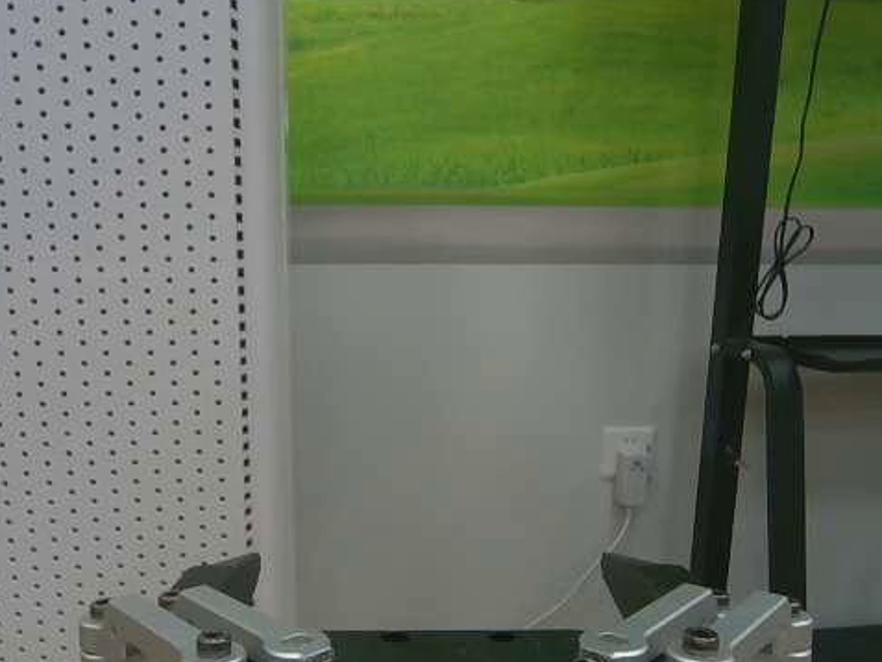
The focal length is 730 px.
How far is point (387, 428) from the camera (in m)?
1.137
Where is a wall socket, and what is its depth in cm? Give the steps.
Location: (637, 441)
Opposite edges: (601, 452), (653, 452)
Size in pixels = 653 - 601 = 52 px
Actual size ≈ 8.3 cm
Depth = focal length × actual size / size in pixels = 730 × 8.3 / 52 = 116.5 cm
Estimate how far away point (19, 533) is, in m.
0.579
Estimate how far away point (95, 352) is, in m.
0.558
